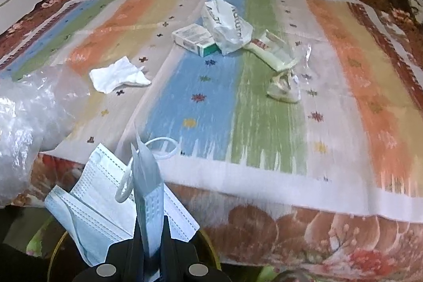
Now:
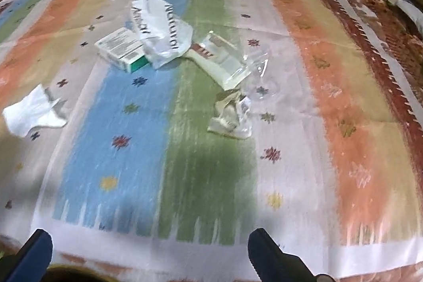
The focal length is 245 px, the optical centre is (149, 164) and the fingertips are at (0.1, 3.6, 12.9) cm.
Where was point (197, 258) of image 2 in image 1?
[263, 182]
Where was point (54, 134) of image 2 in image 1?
[139, 91]
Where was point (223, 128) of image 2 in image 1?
[279, 91]
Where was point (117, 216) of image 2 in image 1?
[196, 145]
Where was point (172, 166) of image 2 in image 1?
[240, 116]
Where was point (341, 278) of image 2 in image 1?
[380, 216]
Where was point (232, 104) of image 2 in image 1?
[285, 77]
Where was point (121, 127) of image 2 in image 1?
[197, 89]
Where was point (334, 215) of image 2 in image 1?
[369, 165]
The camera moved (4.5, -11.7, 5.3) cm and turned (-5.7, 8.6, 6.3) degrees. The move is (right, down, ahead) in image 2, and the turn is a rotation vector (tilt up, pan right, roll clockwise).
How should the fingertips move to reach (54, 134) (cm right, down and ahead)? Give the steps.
Same point in image 1: (139, 91)
Lens distortion: small
Corrected for the turn = (139, 91) rotated by (5.7, -8.6, -6.3) degrees = (91, 65)
Parallax in y = 65 - 134 = -69 px
Pixels from centre = 65 - 164 = -99 px
Depth = (focal length * move down - pixels from centre * move ahead) / parallax = (245 * (-11.7) - (-99) * 5.3) / (-69) = (-2866.5 - (-524.7)) / (-69) = -2341.8 / (-69) = 33.9 cm
Right of the camera: about -13.9 cm
Down from the camera: about -4.4 cm
From the fingertips = (right, down, depth) - fingertips = (-13.9, -4.4, 33.9) - (0.1, 3.6, 12.9) = (-14.0, -8.0, 21.0) cm
Between the fingers? no
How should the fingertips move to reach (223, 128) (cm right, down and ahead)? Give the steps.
Same point in image 1: (279, 91)
Lens distortion: too large to triangulate
Depth: about 27.2 cm
Right of the camera: about 8.6 cm
Down from the camera: about -4.1 cm
From the fingertips = (right, down, depth) - fingertips = (8.6, -4.1, 27.2) - (0.1, 3.6, 12.9) = (8.5, -7.7, 14.3) cm
Between the fingers? no
